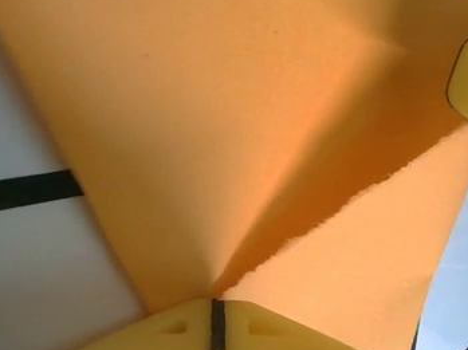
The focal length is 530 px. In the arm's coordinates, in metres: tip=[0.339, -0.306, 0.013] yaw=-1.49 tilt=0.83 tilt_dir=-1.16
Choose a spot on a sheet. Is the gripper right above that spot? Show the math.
Sheet: pixel (227, 51)
Where the gripper would land: (202, 318)
Offset right in the image ≈ 0.004 m
Offset up in the image ≈ 0.048 m
Image right, in the arm's axes = (cos(yaw), sin(yaw)) = (cos(-1.49), sin(-1.49)) = (0.081, -0.997)
Image up, in the arm's axes = (-sin(yaw), cos(yaw)) = (0.997, 0.081)
Move = offset right × image right + offset up × image up = 0.004 × (0.081, -0.997) + 0.048 × (0.997, 0.081) = (0.048, 0.000) m
New position = tip + move = (0.339, -0.306) + (0.048, 0.000) = (0.387, -0.306) m
Length of the move = √(0.048² + 0.000²) = 0.048 m
Lined up (within 0.02 m)? 0.048 ≥ 0.02, so no
